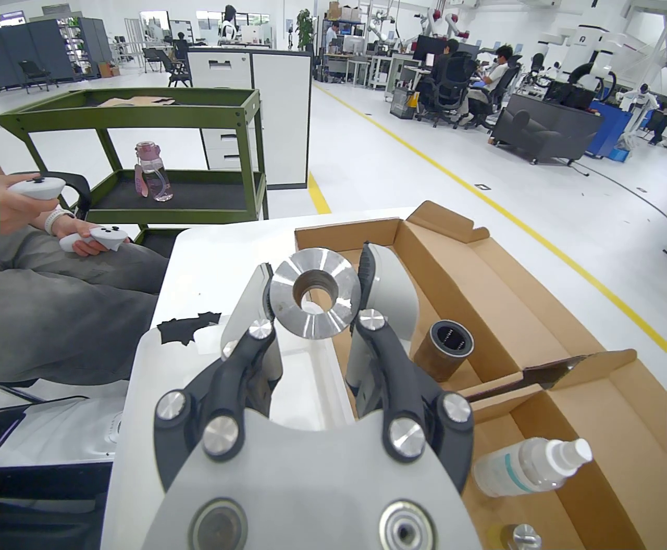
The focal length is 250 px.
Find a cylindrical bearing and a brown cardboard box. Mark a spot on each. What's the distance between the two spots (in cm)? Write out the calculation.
Cylindrical bearing: pixel (285, 292), depth ≈ 10.5 cm
Brown cardboard box: pixel (457, 249), depth ≈ 50.3 cm
Offset across the image ≈ 28.7 cm
Depth offset = 50.3 - 10.5 = 39.8 cm
Distance = √(offset across the image² + depth offset²) = √(28.7² + 39.8²) = 49.1 cm
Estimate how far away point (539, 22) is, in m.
3.38
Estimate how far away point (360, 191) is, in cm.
201.1
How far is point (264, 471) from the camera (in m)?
0.05
